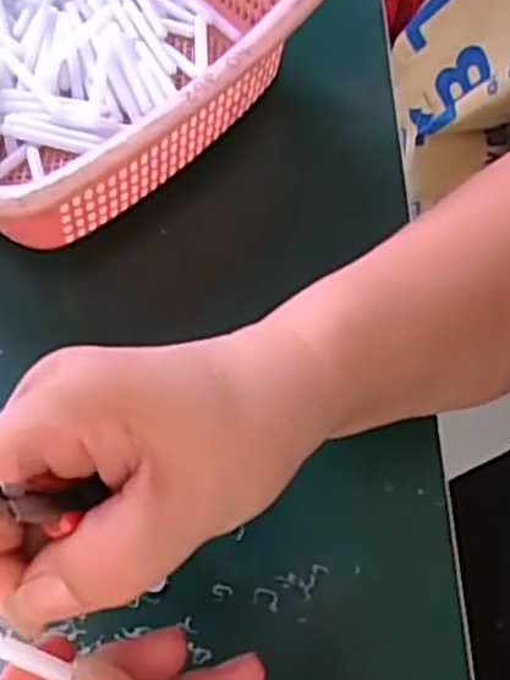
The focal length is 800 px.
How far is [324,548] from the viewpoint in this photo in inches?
12.83

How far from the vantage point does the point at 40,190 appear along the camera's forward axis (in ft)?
1.022

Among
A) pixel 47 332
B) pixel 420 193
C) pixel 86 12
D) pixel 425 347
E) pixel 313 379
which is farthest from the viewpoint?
pixel 420 193

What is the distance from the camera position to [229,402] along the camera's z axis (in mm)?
228

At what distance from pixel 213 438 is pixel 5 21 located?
0.314 m

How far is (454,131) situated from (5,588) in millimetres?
1021

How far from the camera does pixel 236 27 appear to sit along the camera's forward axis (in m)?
0.441

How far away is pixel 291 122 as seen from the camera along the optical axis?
42.6 centimetres

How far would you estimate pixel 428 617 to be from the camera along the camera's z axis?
31.5 centimetres

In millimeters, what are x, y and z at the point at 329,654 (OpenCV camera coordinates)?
(28, 121, 308)

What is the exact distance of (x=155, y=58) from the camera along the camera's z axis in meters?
0.426

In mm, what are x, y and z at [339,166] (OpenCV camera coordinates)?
(43, -91, 438)

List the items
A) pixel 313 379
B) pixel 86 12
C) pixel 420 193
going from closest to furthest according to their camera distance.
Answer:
1. pixel 313 379
2. pixel 86 12
3. pixel 420 193

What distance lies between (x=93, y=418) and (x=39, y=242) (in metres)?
0.184

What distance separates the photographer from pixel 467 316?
12.12 inches

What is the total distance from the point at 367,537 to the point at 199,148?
0.653 feet

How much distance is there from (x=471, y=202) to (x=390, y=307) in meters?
0.079

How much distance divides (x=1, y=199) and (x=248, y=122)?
0.156 m

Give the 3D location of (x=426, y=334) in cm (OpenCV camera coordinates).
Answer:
(6.0, -0.1, 29.4)

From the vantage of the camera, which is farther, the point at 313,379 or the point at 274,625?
the point at 274,625

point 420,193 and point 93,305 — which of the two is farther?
point 420,193

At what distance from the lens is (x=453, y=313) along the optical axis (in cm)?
30.2
